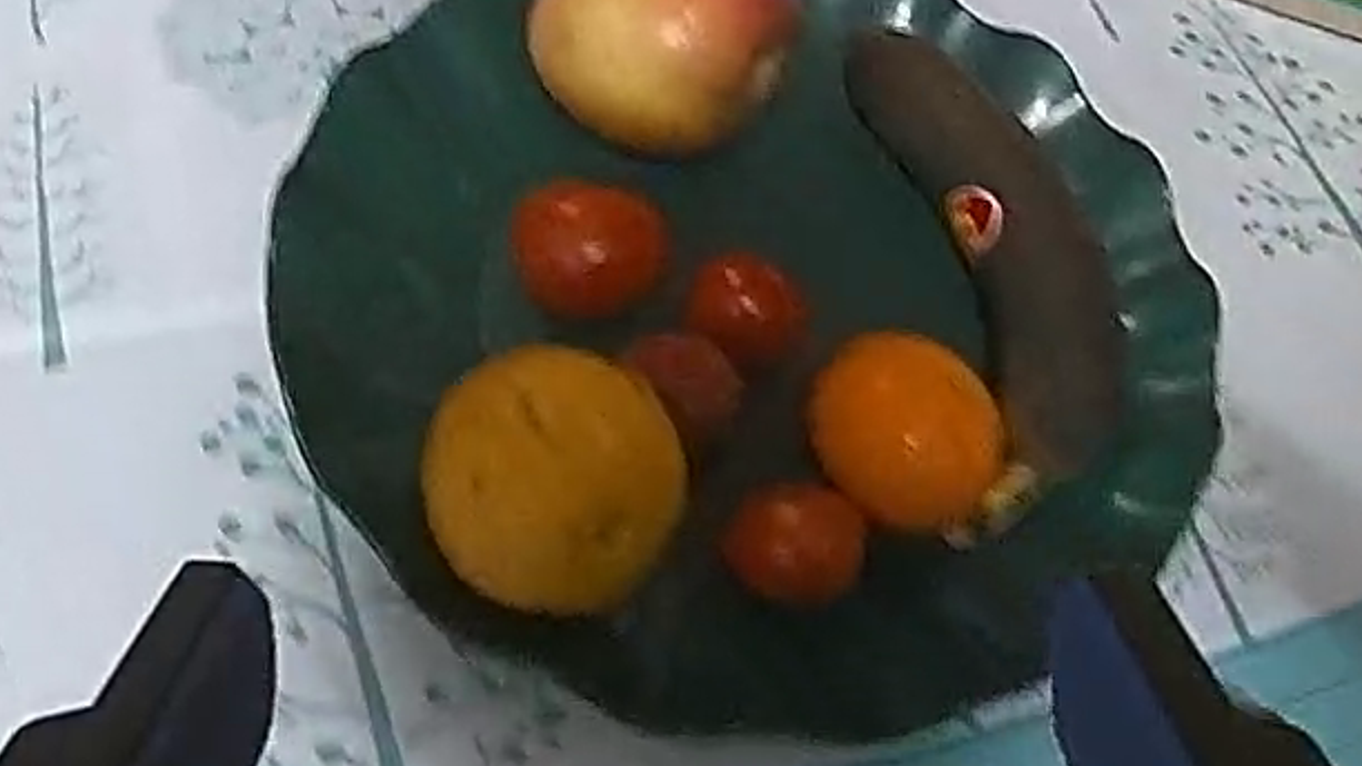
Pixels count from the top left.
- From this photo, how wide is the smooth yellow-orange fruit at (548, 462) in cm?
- Best guess: 5.4 cm.
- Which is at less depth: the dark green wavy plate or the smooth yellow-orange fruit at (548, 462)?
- The closer one is the smooth yellow-orange fruit.
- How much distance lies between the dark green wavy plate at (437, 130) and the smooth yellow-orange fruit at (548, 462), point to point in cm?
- Around 13.0 cm, point to point.
